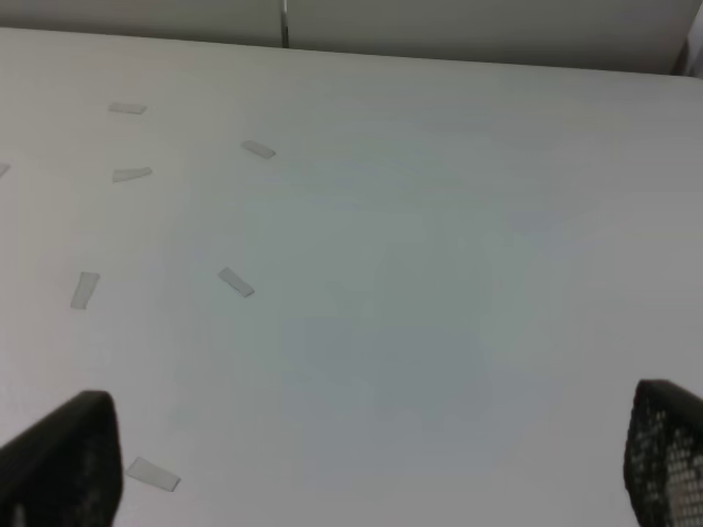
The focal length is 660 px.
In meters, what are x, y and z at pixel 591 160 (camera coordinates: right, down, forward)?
(0.192, -0.084, 0.527)

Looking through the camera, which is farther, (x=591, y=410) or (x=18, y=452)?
(x=591, y=410)

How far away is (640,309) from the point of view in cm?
41.2

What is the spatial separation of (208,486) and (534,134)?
15.18 inches

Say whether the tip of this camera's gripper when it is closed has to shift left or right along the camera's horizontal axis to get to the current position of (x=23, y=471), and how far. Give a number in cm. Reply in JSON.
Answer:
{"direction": "left", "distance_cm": 4.8}

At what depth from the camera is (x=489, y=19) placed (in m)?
0.632

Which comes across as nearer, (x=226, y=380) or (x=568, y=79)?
(x=226, y=380)

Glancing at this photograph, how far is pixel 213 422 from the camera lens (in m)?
0.342

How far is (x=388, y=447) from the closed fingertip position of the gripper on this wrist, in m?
0.222

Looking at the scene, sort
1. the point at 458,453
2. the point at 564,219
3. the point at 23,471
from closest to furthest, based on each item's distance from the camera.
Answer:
the point at 23,471 → the point at 458,453 → the point at 564,219

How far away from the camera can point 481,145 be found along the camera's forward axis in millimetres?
536

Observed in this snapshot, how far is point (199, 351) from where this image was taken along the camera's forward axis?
37.2 centimetres

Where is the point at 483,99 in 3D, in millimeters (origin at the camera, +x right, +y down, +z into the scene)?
(119, -148, 585)

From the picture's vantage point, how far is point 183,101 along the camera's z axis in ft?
1.826

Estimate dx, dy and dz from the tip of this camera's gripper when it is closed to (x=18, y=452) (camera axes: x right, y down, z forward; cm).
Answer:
(-5.1, -0.5, -2.6)

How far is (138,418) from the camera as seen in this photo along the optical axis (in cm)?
34.3

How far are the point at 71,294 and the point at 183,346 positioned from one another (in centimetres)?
8.4

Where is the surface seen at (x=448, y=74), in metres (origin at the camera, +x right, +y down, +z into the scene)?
(0.092, -0.178, 0.614)

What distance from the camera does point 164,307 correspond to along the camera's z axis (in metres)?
0.394

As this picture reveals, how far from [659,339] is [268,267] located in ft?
0.784

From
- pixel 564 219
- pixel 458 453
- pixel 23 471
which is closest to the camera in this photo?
pixel 23 471

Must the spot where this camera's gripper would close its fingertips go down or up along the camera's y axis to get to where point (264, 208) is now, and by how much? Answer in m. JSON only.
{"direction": "up", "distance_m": 0.072}

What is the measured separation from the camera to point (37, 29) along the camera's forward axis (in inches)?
25.78

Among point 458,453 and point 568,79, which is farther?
point 568,79

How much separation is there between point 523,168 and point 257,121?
0.708 feet

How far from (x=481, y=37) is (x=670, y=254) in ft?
0.987

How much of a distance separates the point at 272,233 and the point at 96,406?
1.100 ft
